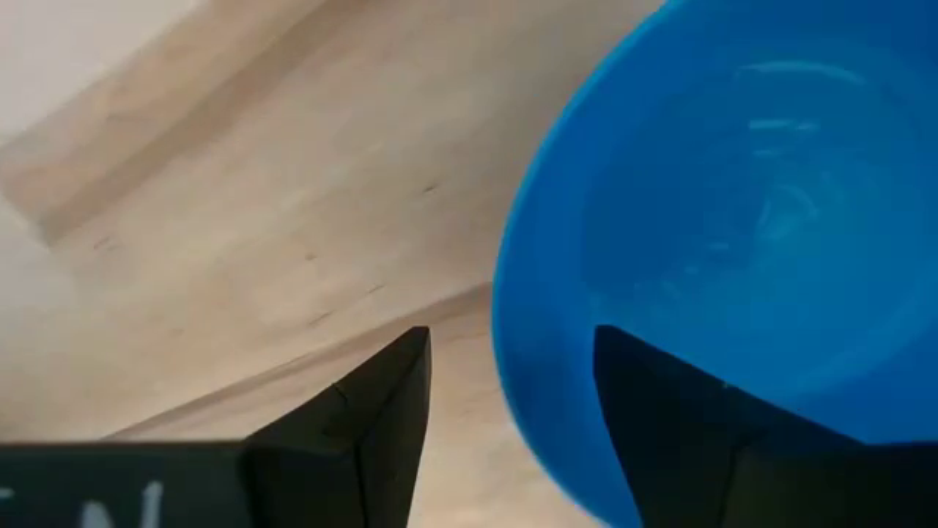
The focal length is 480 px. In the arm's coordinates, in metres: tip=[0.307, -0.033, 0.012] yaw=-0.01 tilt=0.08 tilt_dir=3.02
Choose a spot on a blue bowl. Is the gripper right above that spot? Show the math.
Blue bowl: pixel (721, 229)
Going straight down, the gripper lands at: (516, 351)
Gap right in the image ~ 0.051 m
Gap up in the image ~ 0.025 m
Image right, in the arm's axes = (cos(yaw), sin(yaw)) = (cos(-0.01), sin(-0.01)) = (1.000, -0.010)
Image up, in the arm's axes = (-sin(yaw), cos(yaw)) = (0.010, 1.000)
Move = gap right * image right + gap up * image up = 0.051 * (1.000, -0.010) + 0.025 * (0.010, 1.000) = (0.051, 0.024) m
Goal = tip + move = (0.307, -0.033) + (0.051, 0.024) = (0.358, -0.009) m
Length of the move = sqrt(0.051**2 + 0.024**2) = 0.056 m
Lined up (within 0.02 m)? 0.056 >= 0.02, so no
